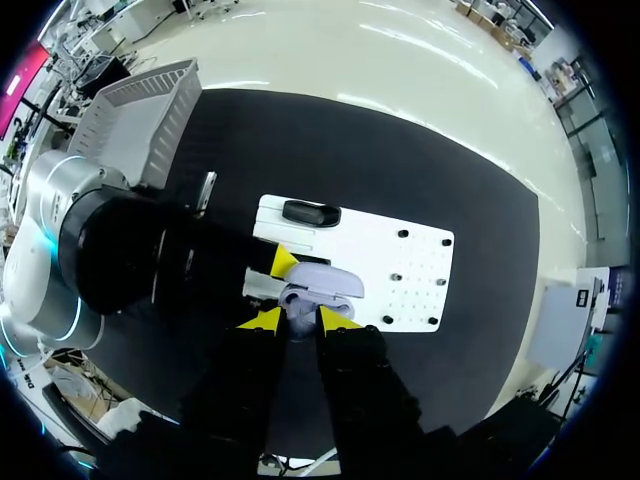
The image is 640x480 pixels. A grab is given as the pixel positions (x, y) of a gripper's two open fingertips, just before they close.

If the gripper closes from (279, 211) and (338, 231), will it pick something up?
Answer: Yes

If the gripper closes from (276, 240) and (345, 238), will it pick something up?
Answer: No

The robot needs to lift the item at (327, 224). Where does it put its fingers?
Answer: [[306, 235], [313, 199]]

